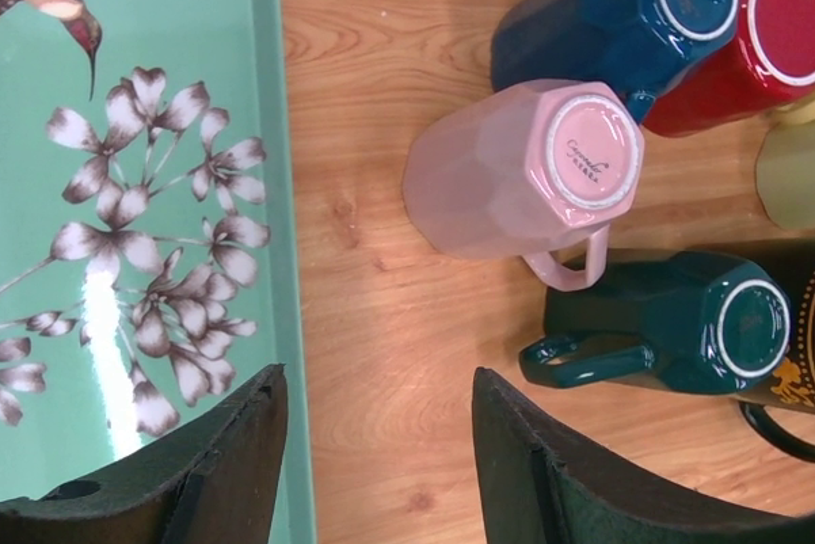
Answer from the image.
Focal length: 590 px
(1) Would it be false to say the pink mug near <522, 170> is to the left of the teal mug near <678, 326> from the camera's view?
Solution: no
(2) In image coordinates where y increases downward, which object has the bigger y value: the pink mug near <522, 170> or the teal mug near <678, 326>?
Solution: the teal mug
